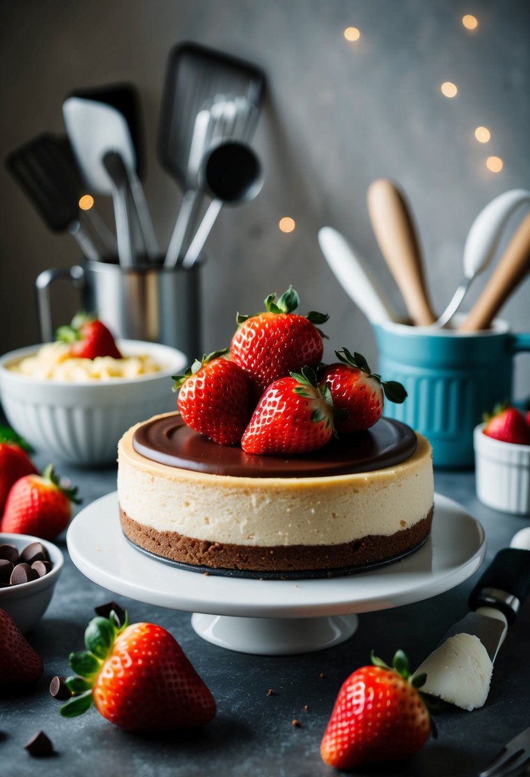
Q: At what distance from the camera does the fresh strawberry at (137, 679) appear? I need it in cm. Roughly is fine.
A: Somewhere near 58 cm.
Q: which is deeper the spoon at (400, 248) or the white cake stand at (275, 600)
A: Farther: the spoon
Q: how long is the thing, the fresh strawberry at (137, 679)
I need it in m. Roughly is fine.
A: Around 0.07 m long.
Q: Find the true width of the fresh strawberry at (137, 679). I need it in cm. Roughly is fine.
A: That'd be about 5 cm.
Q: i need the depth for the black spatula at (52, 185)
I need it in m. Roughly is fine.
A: It's 1.03 m away.
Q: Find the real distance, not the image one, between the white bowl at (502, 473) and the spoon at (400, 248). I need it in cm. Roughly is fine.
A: They're about 18 cm apart.
